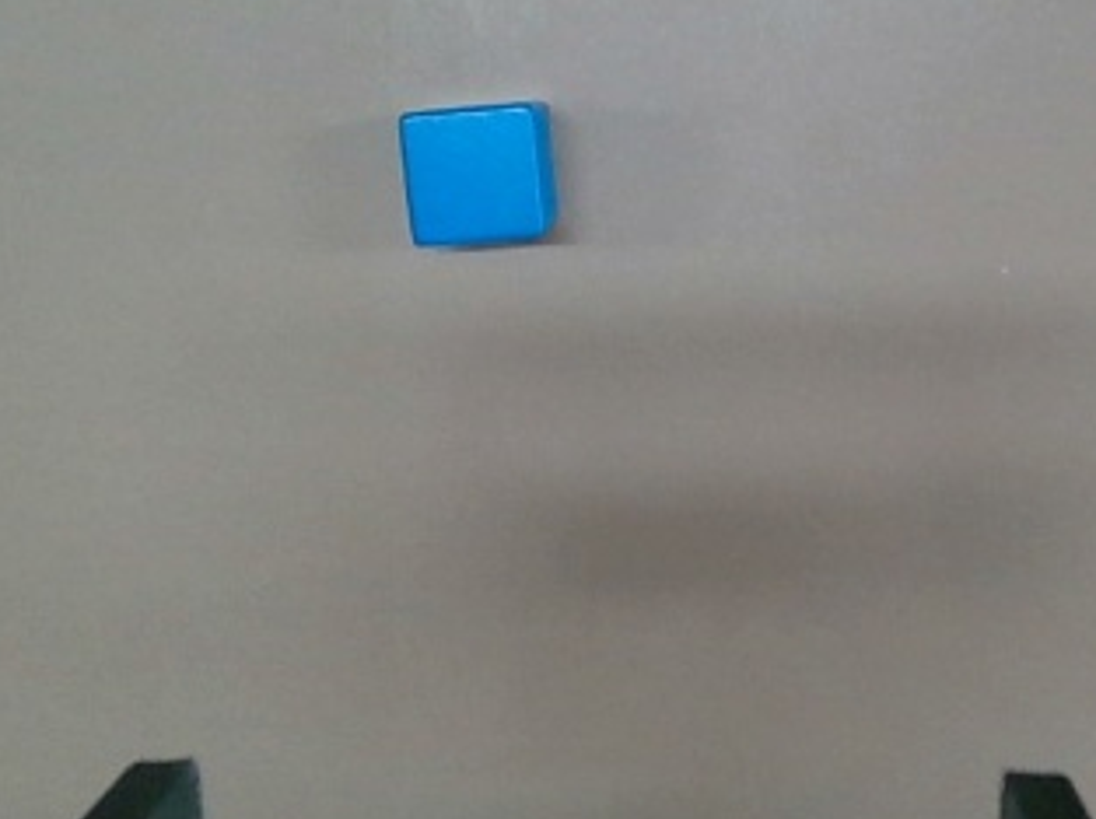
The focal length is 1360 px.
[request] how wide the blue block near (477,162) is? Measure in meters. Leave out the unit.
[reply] 0.05
